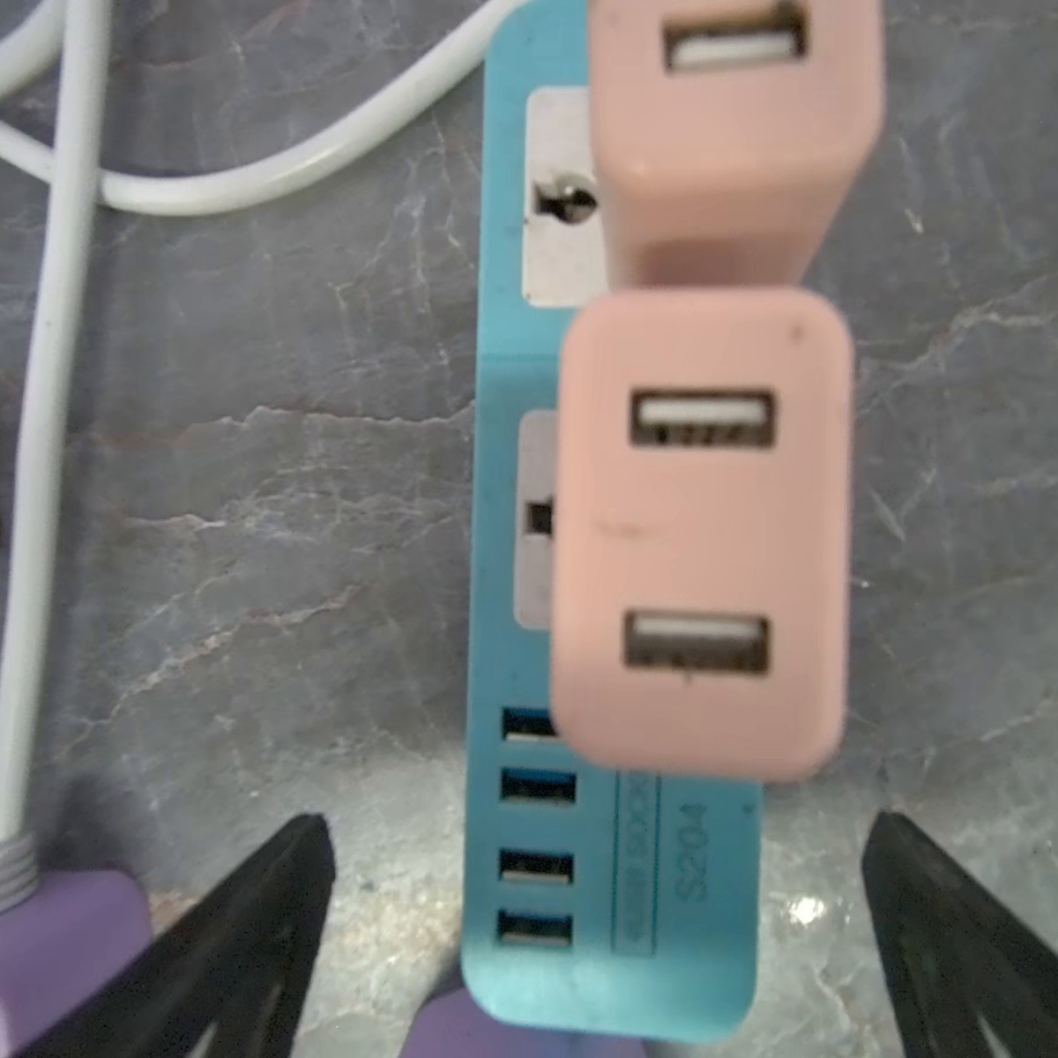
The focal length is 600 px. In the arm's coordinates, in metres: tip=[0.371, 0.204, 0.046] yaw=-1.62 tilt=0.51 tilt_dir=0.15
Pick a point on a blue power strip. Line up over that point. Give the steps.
Blue power strip: pixel (607, 861)
Going straight down, the gripper lands at: (591, 839)
Offset right in the picture ~ 0.003 m
Offset up in the picture ~ -0.003 m
Picture right, in the arm's axes = (cos(yaw), sin(yaw)) = (cos(-1.62), sin(-1.62)) = (-0.049, -0.999)
Picture up, in the arm's axes = (-sin(yaw), cos(yaw)) = (0.999, -0.049)
Move = offset right * picture right + offset up * picture up = 0.003 * (-0.049, -0.999) + (-0.003) * (0.999, -0.049) = (-0.003, -0.003) m
New position = tip + move = (0.371, 0.204) + (-0.003, -0.003) = (0.368, 0.201) m
Length of the move = sqrt((-0.003)**2 + (-0.003)**2) = 0.004 m
Lined up already (within 0.02 m)? 0.004 < 0.02, so yes
